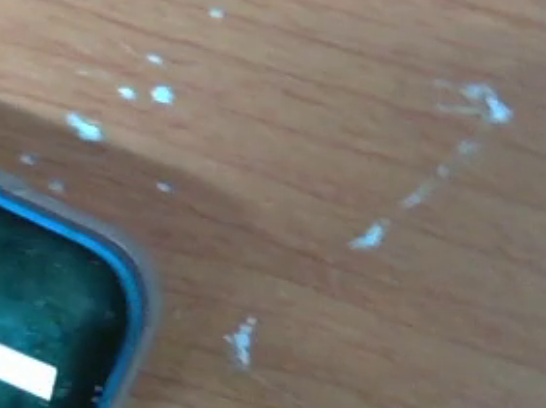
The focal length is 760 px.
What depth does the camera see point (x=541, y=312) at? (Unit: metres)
0.136 metres
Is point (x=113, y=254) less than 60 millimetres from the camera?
Nope
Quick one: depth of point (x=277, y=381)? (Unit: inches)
5.4 inches
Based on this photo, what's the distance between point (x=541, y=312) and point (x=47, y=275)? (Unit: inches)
3.3 inches
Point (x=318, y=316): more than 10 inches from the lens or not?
Nope
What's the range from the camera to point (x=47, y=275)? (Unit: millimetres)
116 millimetres
